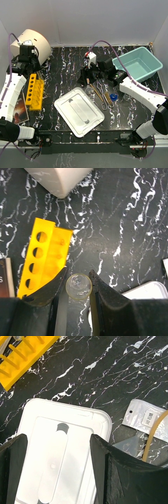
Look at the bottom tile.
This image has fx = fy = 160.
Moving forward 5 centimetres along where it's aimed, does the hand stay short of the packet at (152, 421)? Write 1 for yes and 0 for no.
1
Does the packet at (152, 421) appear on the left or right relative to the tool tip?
Looks like right.
